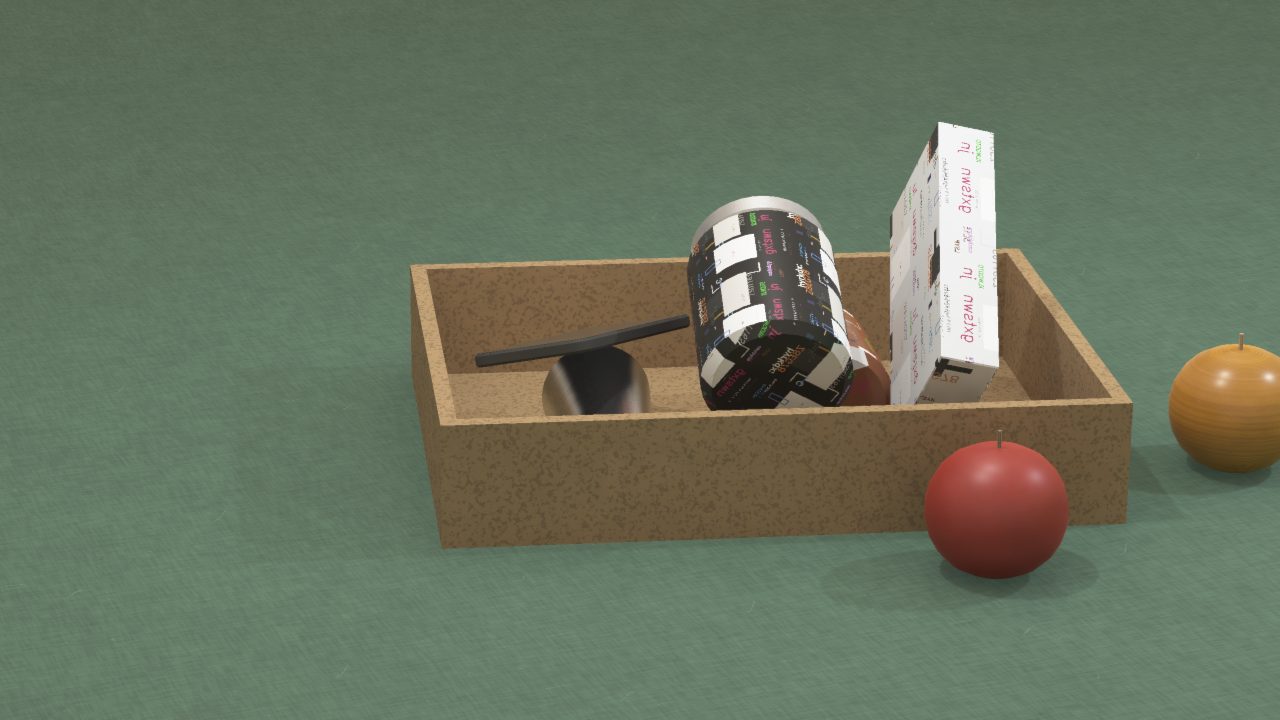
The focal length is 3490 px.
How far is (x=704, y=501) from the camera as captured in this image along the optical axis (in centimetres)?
200.2

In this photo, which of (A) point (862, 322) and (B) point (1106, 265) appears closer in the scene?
(A) point (862, 322)

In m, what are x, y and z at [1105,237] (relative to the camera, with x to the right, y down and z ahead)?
(0.343, -0.090, 2.574)

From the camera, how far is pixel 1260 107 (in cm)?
292.7

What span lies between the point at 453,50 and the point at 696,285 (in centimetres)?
106.8

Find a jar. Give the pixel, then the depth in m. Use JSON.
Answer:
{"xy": [767, 309], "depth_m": 2.000}

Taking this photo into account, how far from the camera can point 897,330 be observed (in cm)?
211.8

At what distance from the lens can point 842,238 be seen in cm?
256.5

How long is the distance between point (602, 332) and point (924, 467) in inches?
8.20

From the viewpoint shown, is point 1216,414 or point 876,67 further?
point 876,67

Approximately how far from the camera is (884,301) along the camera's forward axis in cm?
228.5

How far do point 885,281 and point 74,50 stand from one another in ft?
3.456

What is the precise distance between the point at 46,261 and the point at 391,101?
49.8cm

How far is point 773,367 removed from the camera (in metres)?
2.008

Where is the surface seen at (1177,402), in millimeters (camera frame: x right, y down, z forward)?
(324, 26, 2102)

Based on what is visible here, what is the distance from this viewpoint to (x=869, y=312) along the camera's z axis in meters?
2.287

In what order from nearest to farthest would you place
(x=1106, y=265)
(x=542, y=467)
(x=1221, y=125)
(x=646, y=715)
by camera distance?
1. (x=646, y=715)
2. (x=542, y=467)
3. (x=1106, y=265)
4. (x=1221, y=125)

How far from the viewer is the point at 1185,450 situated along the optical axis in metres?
2.112
